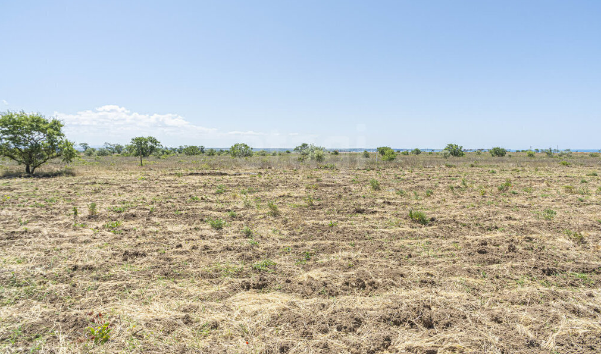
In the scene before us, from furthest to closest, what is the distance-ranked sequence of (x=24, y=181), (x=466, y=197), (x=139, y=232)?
(x=24, y=181) → (x=466, y=197) → (x=139, y=232)

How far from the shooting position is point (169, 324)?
3.19m

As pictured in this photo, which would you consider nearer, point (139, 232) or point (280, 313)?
point (280, 313)

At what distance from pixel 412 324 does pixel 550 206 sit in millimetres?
9838

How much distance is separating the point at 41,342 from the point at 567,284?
300 inches

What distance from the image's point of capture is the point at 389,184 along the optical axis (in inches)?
597

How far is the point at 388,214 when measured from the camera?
835 centimetres

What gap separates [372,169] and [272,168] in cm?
1060

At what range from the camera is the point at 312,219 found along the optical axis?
7930mm

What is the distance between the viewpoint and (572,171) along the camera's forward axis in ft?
69.0

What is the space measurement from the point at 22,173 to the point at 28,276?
73.1ft

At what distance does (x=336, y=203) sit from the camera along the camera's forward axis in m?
10.1

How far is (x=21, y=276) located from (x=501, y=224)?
37.0 ft

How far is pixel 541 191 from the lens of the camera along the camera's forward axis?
39.5 ft

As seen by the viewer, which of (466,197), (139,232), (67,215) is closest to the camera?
(139,232)

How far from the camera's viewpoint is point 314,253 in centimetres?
543

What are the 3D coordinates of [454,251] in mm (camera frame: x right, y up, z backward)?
(3459, -1673, -5421)

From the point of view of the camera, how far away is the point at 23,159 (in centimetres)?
1922

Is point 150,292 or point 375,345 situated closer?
point 375,345

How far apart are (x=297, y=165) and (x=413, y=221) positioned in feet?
68.4

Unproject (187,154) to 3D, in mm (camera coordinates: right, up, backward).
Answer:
(-26881, 5203, -57643)

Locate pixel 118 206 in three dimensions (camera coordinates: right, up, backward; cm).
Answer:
(-717, -116, -960)

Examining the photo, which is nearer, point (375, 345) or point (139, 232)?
point (375, 345)
